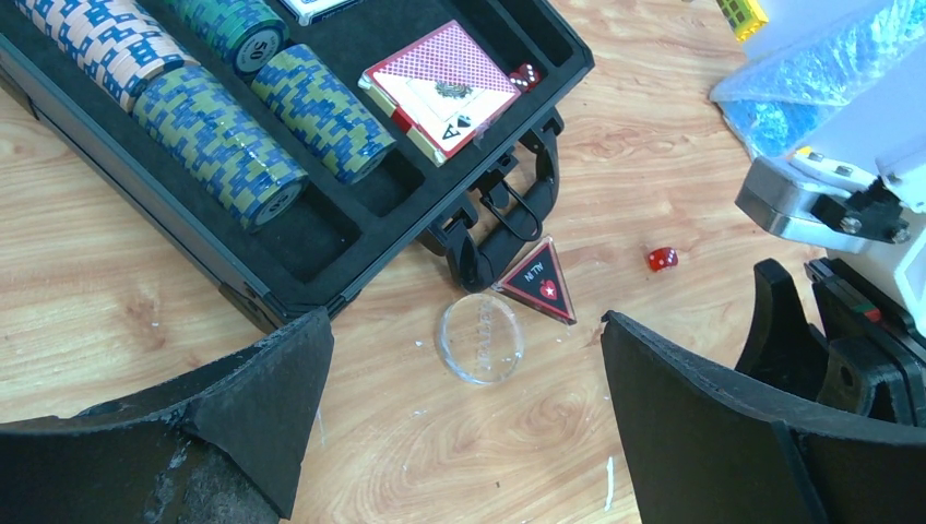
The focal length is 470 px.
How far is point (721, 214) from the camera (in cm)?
50.2
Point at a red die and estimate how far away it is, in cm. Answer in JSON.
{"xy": [664, 257], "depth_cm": 40.2}
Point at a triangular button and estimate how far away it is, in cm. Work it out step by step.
Location: (532, 284)
Edge pixels: (521, 261), (576, 320)
Apparent span = sqrt((576 - 521)^2 + (320 - 261)^2) = 81 px
True span: about 5.9 cm
Distance from the camera = focal length * true span / apparent span = 470 * 5.9 / 81 = 34.2 cm
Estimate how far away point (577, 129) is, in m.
0.432
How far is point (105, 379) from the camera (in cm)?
20.6
